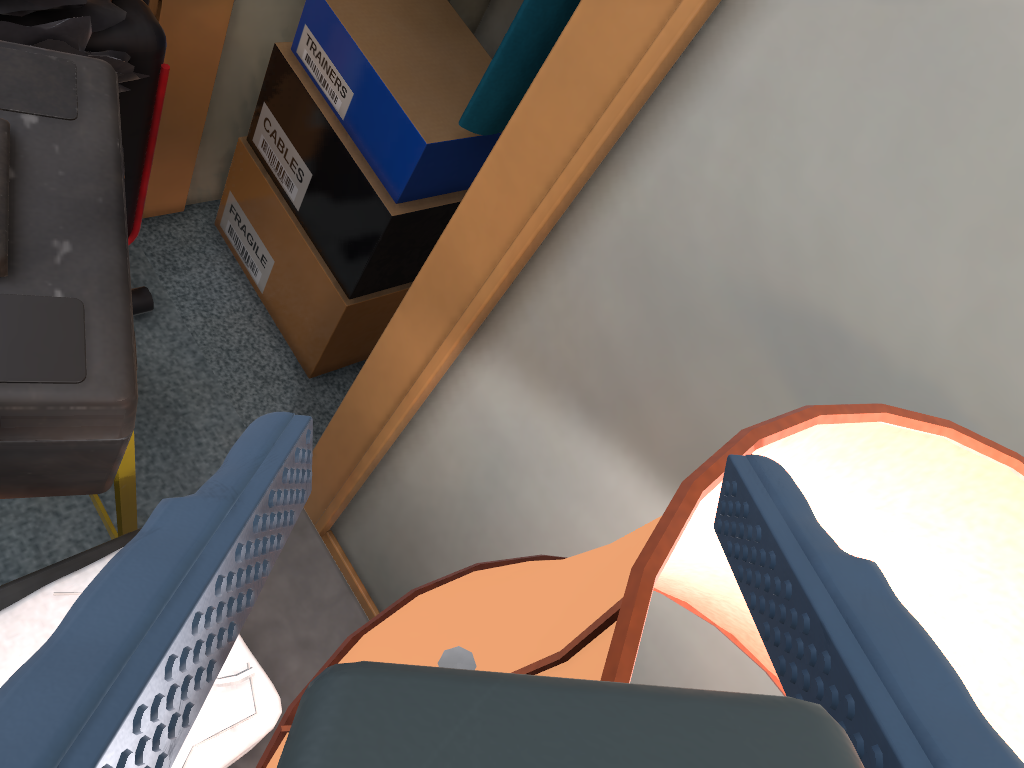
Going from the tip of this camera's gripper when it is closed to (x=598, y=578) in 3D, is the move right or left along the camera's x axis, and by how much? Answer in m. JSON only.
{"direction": "right", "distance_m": 0.029}

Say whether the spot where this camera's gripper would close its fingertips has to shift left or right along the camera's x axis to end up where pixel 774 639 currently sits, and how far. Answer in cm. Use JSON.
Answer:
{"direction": "right", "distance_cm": 3.9}

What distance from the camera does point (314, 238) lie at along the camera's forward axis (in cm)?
156.6

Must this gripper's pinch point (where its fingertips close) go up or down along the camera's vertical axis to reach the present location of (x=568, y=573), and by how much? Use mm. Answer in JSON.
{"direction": "down", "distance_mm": 60}

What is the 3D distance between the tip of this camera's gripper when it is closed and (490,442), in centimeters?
90.2

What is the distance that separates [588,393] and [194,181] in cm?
121.6

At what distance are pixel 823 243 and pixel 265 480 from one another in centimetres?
62.2

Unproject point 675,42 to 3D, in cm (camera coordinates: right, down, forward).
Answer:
(13.3, -27.8, 68.6)

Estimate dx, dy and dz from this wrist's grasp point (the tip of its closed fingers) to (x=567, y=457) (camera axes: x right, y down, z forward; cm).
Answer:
(6.3, 6.7, 80.3)

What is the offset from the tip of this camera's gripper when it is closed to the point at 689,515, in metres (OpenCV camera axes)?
(0.051, 0.021, 0.079)

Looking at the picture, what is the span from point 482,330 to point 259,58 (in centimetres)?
90.1

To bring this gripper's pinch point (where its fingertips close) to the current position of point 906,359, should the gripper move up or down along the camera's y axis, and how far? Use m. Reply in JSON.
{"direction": "up", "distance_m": 0.037}

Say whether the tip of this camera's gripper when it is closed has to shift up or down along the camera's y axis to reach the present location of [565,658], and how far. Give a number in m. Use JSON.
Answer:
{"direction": "down", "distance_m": 0.066}

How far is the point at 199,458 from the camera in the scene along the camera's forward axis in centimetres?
153.5

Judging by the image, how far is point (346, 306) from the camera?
60.65 inches

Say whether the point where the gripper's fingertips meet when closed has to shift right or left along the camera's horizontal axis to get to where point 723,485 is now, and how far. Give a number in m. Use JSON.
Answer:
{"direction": "right", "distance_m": 0.040}

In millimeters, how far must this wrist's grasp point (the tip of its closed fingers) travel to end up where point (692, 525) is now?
245

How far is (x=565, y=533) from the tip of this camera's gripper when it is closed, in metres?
0.865

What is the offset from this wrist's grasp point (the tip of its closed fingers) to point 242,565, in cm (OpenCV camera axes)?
(-4.1, 0.9, -4.4)

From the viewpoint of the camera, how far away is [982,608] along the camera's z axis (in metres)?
0.402
